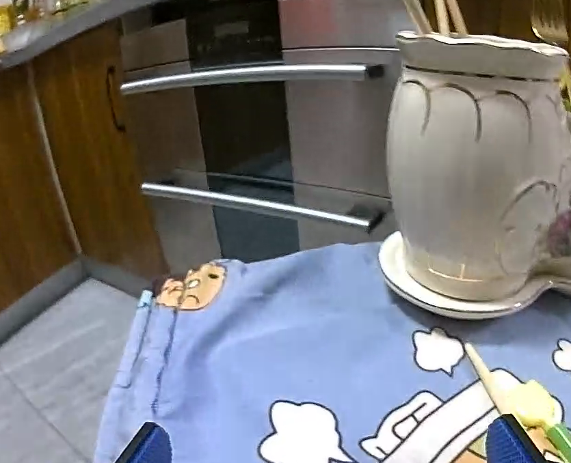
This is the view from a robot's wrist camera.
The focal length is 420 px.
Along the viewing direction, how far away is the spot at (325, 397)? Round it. 18 cm
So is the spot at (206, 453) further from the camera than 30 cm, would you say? nope
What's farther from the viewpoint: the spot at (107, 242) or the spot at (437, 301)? the spot at (107, 242)
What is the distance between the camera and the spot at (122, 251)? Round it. 108 cm
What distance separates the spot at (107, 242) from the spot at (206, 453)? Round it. 106 cm
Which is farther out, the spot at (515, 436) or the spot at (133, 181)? the spot at (133, 181)
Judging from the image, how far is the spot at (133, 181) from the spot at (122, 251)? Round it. 26 cm
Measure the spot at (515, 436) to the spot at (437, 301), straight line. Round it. 12 cm
